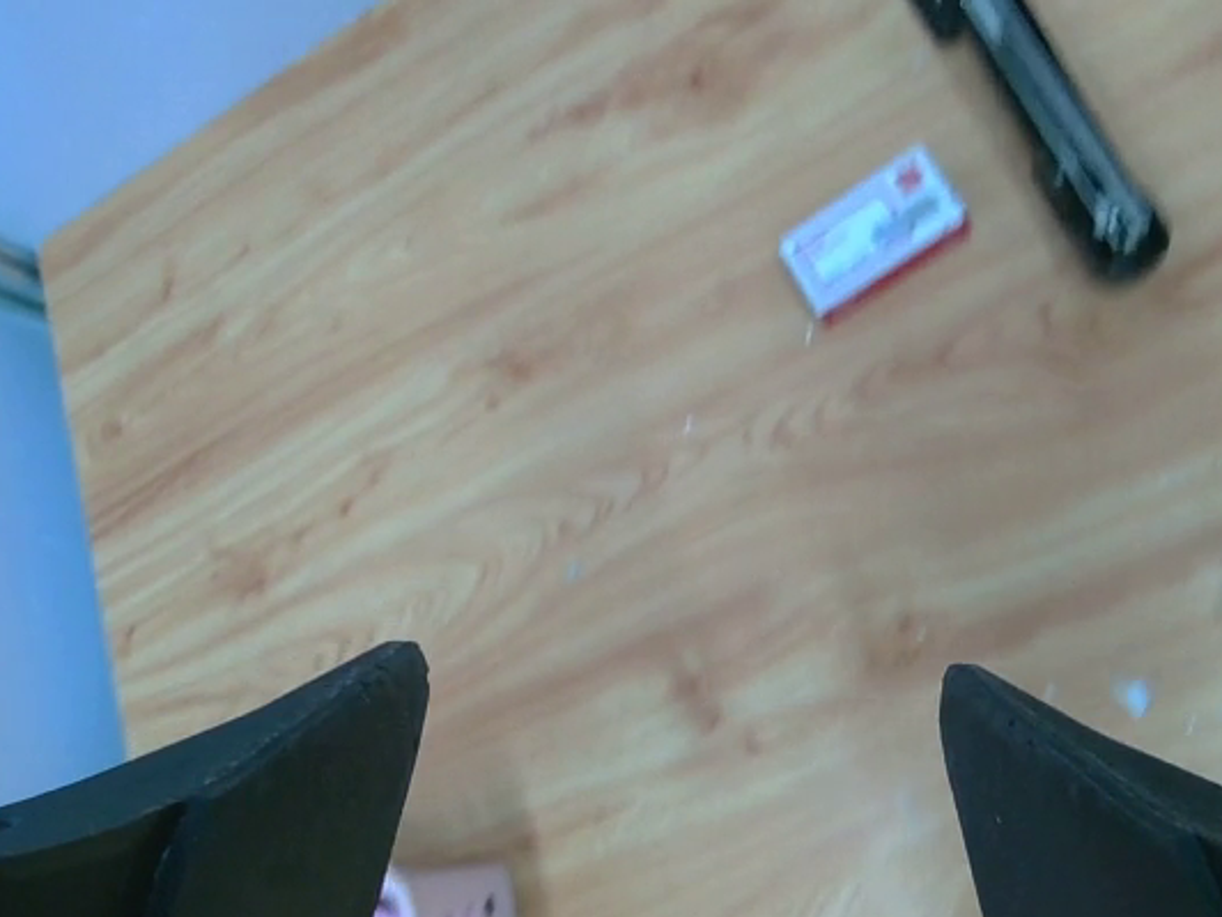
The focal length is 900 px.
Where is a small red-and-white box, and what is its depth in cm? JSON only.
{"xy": [906, 212], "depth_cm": 35.8}
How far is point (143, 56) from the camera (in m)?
0.480
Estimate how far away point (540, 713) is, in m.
0.405
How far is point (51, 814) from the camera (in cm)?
7.6
